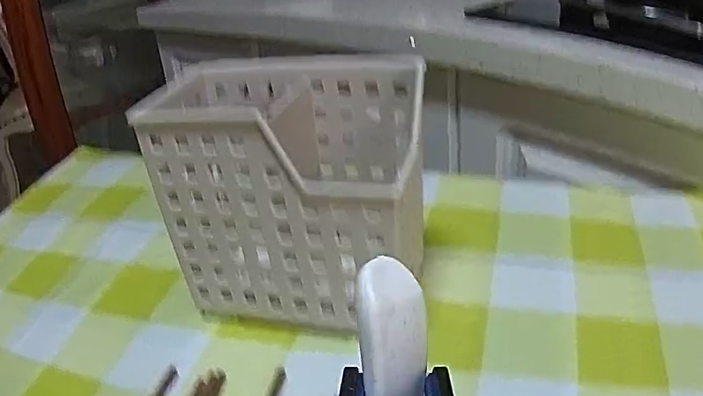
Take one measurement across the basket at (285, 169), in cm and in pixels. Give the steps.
Real size ≈ 16.2 cm
Opposite edges: (274, 319), (276, 58)
Apparent size = sqrt((276 - 274)^2 + (319 - 58)^2) = 261 px
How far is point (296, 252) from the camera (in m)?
0.298
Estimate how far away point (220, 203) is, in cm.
29.2
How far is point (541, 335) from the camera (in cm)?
32.6
